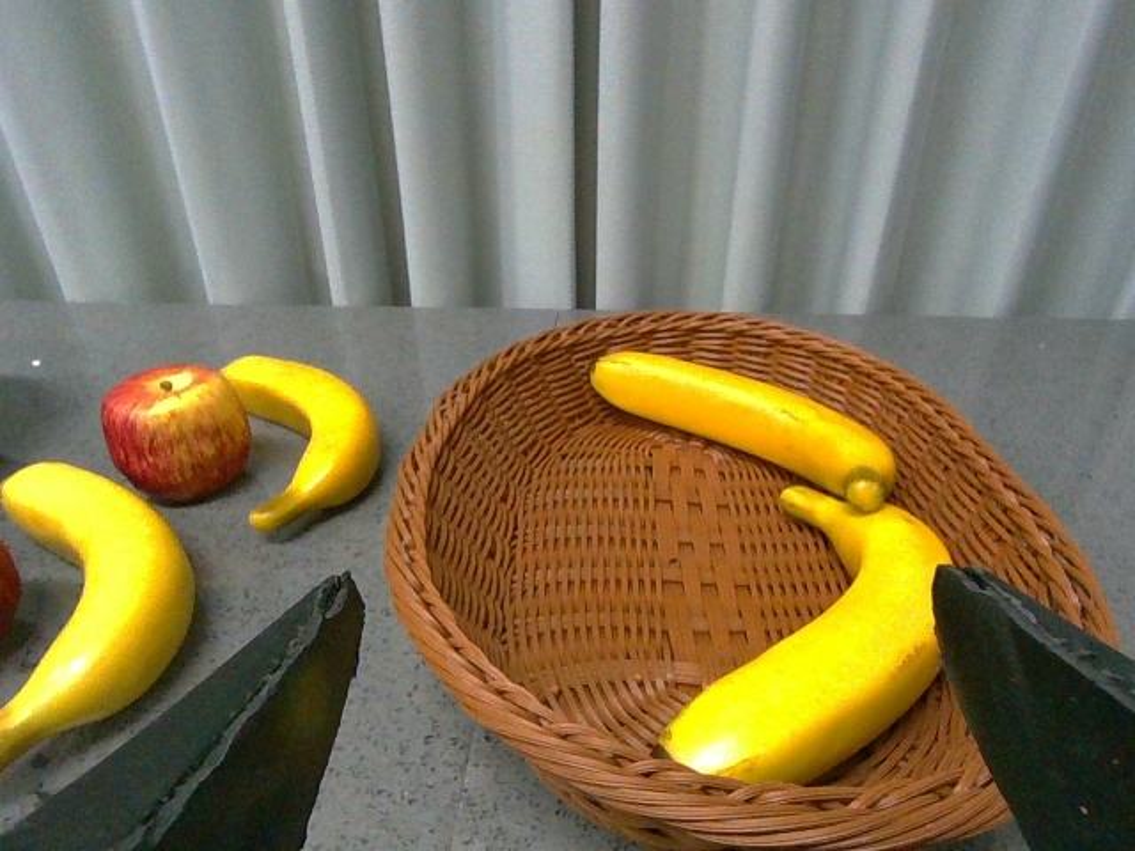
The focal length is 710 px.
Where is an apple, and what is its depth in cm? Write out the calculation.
Location: (174, 421)
Opposite edges: (156, 366), (199, 498)
Size in the image = √((199 − 156)² + (498 − 366)²) = 139 px
True size ≈ 7.5 cm
Distance from the camera = focal length × true size ÷ size in the image = 710 × 7.5 ÷ 139 = 38.3 cm
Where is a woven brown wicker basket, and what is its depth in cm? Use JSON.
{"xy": [593, 559], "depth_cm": 32.6}
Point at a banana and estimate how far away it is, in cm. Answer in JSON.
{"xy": [128, 624], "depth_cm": 26.5}
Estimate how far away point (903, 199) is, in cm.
59.7
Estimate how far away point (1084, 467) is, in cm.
41.2
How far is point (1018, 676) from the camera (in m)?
0.082
